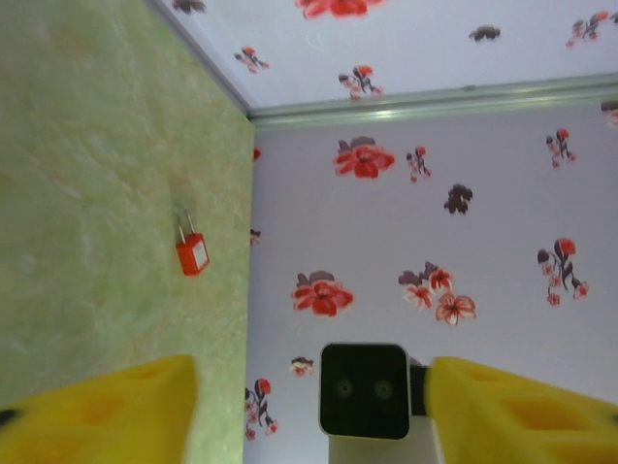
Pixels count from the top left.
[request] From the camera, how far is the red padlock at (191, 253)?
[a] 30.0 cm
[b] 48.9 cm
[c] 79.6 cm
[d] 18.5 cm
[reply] [b]
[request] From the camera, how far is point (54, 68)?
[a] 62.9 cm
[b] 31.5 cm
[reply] [b]
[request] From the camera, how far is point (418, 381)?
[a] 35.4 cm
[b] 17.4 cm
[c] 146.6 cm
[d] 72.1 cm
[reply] [b]
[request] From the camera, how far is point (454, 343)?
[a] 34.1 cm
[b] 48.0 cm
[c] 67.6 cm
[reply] [c]
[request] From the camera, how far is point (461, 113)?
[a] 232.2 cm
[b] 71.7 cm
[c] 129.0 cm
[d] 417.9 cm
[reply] [b]
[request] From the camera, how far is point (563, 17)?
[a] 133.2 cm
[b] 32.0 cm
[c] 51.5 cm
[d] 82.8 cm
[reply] [c]
